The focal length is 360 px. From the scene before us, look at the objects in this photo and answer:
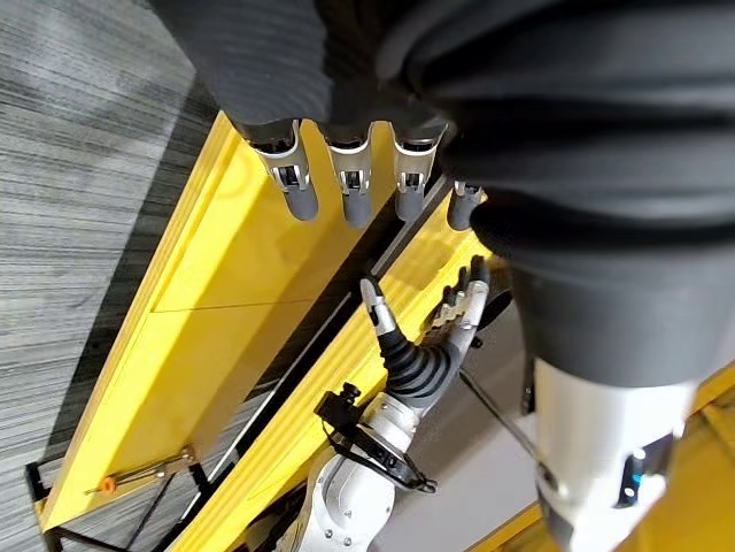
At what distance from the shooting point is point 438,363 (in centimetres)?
27.2

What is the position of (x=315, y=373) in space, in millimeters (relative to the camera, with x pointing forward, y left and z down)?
(471, 78, 99)

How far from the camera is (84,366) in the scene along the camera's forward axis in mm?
976

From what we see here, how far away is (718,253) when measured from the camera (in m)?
0.049

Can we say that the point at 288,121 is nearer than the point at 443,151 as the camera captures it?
No

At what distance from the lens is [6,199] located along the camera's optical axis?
60.2 centimetres

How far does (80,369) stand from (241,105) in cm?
119.6

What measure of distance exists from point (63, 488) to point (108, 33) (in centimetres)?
106.0

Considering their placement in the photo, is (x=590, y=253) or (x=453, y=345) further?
(x=453, y=345)

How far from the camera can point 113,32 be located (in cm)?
54.4

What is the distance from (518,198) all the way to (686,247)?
2.4cm

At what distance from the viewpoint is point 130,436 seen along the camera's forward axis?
97.3cm

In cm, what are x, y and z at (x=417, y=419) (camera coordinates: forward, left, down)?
(27.8, -3.3, 9.3)

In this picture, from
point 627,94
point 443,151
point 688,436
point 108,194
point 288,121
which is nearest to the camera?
point 627,94

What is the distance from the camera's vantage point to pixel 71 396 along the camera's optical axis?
1.024 m

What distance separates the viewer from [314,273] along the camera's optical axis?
100.8 centimetres

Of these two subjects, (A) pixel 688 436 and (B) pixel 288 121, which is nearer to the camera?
(B) pixel 288 121

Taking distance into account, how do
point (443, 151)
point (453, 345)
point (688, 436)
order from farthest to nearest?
point (688, 436), point (453, 345), point (443, 151)

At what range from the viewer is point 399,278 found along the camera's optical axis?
1.302 feet

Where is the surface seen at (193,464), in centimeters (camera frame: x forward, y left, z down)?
(135.7, 68.0, 62.2)

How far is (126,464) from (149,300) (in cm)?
70.1

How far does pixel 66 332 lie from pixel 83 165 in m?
0.447

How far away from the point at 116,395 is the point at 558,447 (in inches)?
38.40
